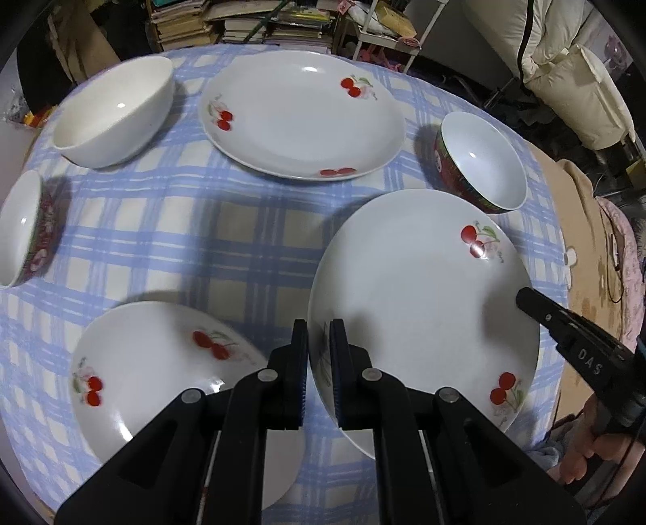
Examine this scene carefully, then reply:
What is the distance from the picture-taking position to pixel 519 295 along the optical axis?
0.156 m

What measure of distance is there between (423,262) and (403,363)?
0.245 ft

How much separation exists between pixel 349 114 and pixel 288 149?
0.081 metres

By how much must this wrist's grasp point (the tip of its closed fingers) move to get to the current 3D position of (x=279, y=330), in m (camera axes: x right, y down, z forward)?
(-0.028, 0.013, 0.040)

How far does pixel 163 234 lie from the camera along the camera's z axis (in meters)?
0.163

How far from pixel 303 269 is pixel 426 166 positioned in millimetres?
166

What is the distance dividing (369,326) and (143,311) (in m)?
0.143

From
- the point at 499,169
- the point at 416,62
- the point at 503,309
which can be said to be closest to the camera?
the point at 503,309

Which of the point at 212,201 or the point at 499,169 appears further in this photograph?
the point at 499,169

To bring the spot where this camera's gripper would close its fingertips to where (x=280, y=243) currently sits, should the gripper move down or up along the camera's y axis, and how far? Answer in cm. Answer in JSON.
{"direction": "up", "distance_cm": 4.9}

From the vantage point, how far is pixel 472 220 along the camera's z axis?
0.170 m

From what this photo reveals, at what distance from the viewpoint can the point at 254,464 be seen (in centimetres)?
4.3

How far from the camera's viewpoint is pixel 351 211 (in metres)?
0.195

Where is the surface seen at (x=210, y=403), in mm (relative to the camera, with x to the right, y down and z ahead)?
(-36, 46, 67)

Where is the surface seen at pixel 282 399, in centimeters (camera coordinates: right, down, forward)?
(-1.2, 4.4, 7.1)

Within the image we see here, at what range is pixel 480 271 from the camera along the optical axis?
177 mm

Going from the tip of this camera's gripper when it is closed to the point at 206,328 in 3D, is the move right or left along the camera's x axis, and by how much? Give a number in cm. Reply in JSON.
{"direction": "left", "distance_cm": 7.1}

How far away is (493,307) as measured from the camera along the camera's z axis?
16.9 centimetres

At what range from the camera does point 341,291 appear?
147 mm

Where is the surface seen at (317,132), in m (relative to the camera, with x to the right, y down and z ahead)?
(-0.002, -0.122, 0.211)

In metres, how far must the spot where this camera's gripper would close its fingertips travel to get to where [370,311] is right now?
0.041

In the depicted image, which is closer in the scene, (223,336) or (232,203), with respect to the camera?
(223,336)

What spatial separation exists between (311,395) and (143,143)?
255 millimetres

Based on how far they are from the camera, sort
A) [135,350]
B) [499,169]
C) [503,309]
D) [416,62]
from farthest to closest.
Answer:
1. [416,62]
2. [499,169]
3. [503,309]
4. [135,350]

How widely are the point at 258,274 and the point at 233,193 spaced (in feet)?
0.217

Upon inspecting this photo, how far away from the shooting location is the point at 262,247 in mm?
178

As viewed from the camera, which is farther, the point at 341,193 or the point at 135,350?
the point at 341,193
